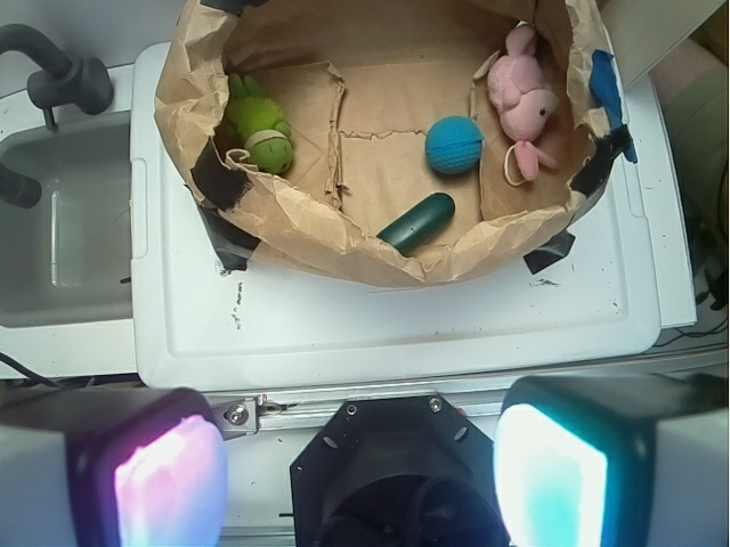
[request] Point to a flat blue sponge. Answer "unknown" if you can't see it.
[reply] unknown
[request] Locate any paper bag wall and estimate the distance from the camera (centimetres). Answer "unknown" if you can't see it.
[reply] <342, 246>, 16.6 cm
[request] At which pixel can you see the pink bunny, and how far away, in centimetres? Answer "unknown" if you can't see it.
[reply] <522, 92>, 26.2 cm
